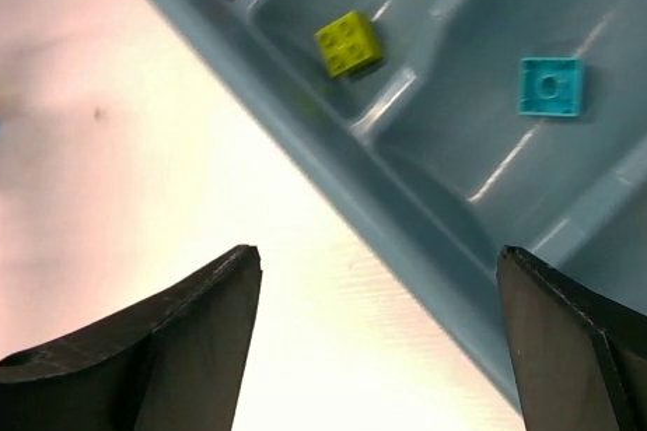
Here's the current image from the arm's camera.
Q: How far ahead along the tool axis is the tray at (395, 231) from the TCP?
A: 0.076 m
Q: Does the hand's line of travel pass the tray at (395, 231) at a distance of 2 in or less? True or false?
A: false
